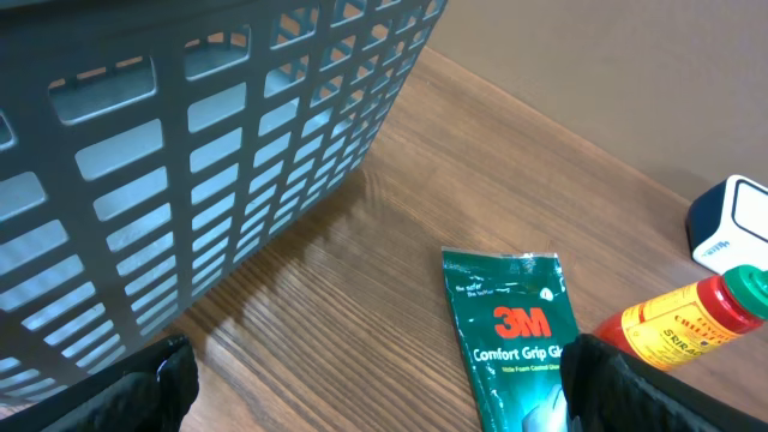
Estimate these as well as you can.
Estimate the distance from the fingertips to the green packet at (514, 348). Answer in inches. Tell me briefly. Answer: Approximately 11.5 inches.
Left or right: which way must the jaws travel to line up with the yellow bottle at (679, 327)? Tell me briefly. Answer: From what I can see, right.
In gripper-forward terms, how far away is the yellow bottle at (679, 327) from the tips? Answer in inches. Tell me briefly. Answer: Approx. 7.0 inches.
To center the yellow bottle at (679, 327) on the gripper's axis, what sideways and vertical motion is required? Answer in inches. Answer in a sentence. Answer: It's 9.6 inches right and 6.0 inches down.
